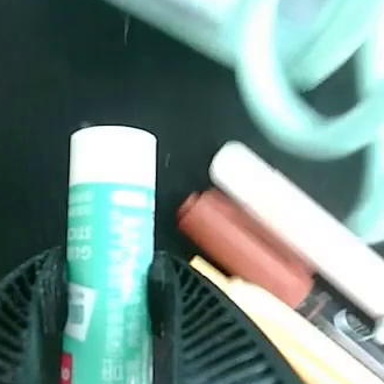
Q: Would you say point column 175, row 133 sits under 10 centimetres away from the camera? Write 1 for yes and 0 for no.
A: 0
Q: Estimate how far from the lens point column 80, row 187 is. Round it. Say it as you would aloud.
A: thirteen centimetres
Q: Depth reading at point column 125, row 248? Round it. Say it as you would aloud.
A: twelve centimetres
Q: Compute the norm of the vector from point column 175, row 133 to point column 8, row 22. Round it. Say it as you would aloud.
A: seven centimetres
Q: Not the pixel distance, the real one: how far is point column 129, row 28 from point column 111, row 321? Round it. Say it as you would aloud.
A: eleven centimetres
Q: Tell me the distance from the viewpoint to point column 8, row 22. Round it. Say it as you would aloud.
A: eighteen centimetres
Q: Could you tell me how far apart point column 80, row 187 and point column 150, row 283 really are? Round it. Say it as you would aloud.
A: three centimetres
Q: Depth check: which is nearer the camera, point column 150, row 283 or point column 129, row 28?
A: point column 150, row 283
